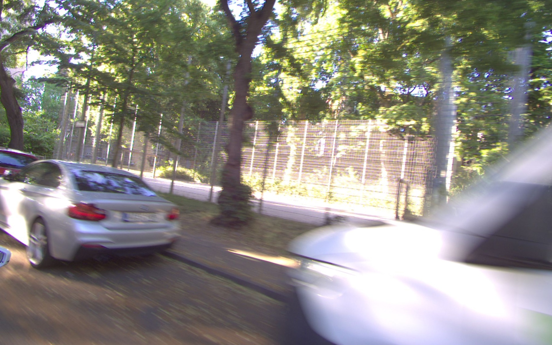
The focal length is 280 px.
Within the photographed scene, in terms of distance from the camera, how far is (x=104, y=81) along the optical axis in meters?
11.0

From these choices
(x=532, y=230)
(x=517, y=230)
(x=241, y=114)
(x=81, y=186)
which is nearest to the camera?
(x=532, y=230)

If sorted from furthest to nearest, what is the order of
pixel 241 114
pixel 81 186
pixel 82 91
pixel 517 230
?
pixel 82 91 → pixel 241 114 → pixel 81 186 → pixel 517 230

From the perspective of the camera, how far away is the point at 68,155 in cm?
1916

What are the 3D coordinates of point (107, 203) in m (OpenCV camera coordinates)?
(-2.18, 0.29, 3.64)

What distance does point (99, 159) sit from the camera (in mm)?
16837

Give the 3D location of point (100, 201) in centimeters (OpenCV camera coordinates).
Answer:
(-225, 26, 361)

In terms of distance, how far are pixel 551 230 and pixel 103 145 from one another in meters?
19.4

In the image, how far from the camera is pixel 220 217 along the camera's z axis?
750 cm

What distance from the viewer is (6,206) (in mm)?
4509

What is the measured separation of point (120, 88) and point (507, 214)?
505 inches

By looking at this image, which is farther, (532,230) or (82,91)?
(82,91)

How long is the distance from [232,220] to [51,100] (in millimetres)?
63176

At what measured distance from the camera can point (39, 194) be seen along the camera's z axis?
389cm

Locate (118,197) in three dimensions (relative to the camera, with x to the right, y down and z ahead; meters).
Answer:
(-2.19, 0.23, 3.90)

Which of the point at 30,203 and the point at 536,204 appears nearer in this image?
the point at 536,204

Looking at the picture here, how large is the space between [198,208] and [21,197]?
574cm

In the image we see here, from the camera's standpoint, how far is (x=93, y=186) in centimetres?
394

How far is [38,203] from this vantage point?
3804 millimetres

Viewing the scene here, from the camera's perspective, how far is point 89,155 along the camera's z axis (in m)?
17.5

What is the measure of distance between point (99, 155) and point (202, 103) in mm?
9064

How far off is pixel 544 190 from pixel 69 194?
15.0ft

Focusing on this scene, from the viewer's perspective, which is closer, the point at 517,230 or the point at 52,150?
the point at 517,230
